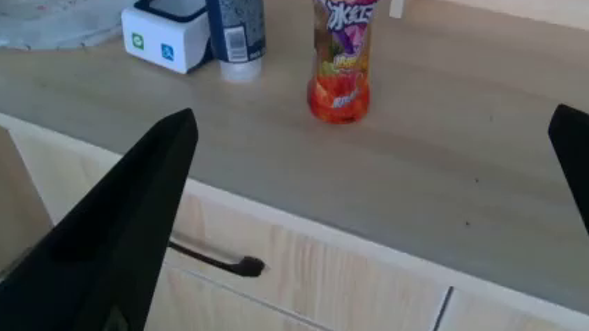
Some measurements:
[request] What depth would a depth sensor at the camera report for the drawer at [317, 295], in centimeters?
[reply] 41.1 centimetres
[request] whether the surface at [401, 193] is farther from the viewer than the surface at [522, 11]
Yes or no?
[reply] no
[request] Measure the surface at [522, 11] to the drawer at [317, 295], straight line. (Unit: centimeters)
[reply] 53.2 centimetres
[request] What is the distance between the camera and the surface at [391, 285], in centimeters?
[reply] 37.4 centimetres
[request] is the camera less than 100 centimetres away from the surface at [429, 115]
Yes or no?
[reply] yes
[request] how far apart the surface at [158, 165] and the surface at [401, 193]
(Unit: centimeters)
[reply] 33.3 centimetres
